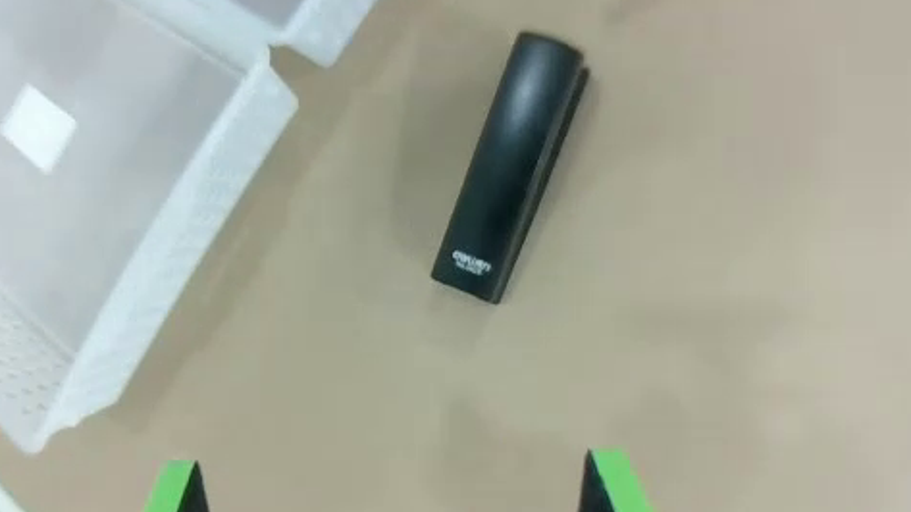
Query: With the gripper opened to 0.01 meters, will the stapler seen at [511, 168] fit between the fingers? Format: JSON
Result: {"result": false}
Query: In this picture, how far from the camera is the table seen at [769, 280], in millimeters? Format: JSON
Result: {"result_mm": 292}
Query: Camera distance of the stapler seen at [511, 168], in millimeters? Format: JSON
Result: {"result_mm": 272}
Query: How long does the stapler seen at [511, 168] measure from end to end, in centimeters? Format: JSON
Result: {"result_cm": 11.0}
